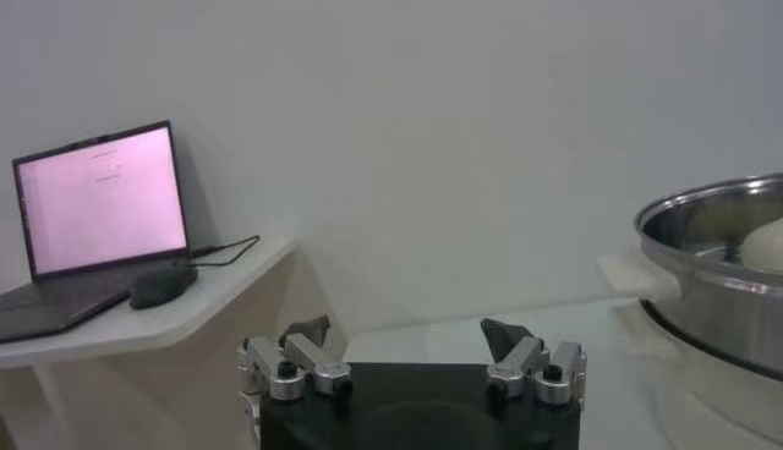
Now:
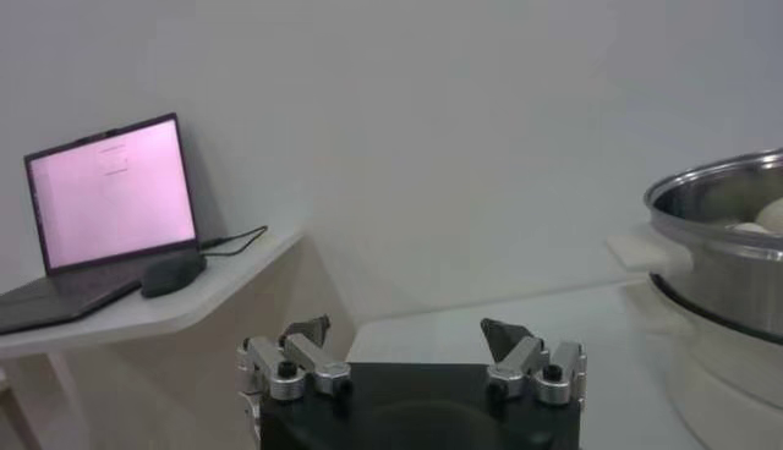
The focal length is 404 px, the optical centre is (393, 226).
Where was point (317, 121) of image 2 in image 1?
[312, 132]
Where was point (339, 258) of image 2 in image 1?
[331, 269]
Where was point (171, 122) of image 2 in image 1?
[164, 130]
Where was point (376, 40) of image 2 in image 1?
[372, 53]
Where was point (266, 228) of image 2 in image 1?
[258, 237]
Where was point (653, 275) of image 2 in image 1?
[642, 301]
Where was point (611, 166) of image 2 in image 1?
[602, 183]
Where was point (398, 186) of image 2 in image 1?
[391, 198]
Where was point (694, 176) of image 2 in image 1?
[683, 200]
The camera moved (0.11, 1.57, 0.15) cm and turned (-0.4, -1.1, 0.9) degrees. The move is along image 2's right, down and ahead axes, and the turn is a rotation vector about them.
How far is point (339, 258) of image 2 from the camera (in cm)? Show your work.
Same point in image 1: (331, 269)
Lens distortion: small
With the camera's turn undone = (331, 269) rotated by (0.4, 1.1, -0.9) degrees = (340, 267)
Parallax in y = 267 - 258 = 9 px, too small to triangulate
Depth ≈ 74.5 cm
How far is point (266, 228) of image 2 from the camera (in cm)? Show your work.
Same point in image 1: (258, 237)
Lens distortion: small
With the camera's turn undone = (258, 237) rotated by (0.4, 1.1, -0.9) degrees = (267, 236)
Parallax in y = 236 - 228 = 8 px, too small to triangulate
Depth ≈ 75.0 cm
